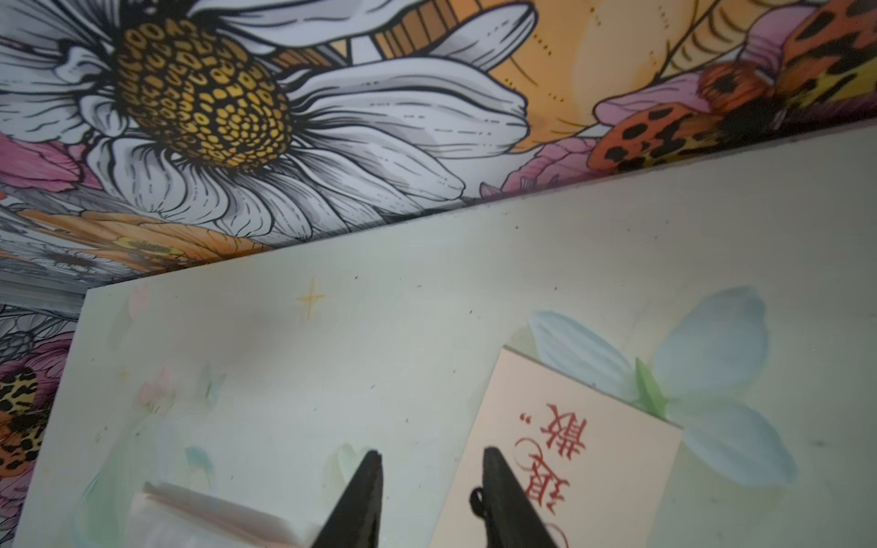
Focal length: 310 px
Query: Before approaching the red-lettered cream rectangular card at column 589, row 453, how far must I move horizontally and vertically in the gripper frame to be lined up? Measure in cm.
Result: 8.3 cm right, 5.9 cm down
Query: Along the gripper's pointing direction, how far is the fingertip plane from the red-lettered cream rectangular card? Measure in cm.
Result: 4.7 cm
